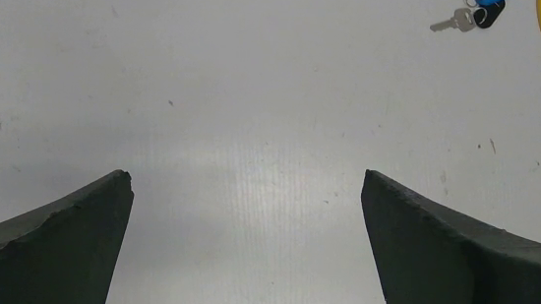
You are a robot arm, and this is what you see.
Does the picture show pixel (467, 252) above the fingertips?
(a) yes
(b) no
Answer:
(b) no
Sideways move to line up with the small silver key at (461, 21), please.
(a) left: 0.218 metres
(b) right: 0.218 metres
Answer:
(b) right: 0.218 metres
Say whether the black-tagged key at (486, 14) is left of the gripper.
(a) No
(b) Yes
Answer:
(a) No
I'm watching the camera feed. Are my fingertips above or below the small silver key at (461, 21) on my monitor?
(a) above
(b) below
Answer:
(b) below
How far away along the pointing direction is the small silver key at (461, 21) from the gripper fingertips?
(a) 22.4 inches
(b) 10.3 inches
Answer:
(b) 10.3 inches
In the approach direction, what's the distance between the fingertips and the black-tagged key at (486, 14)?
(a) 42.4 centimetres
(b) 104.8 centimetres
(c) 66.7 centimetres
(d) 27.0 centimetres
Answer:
(d) 27.0 centimetres
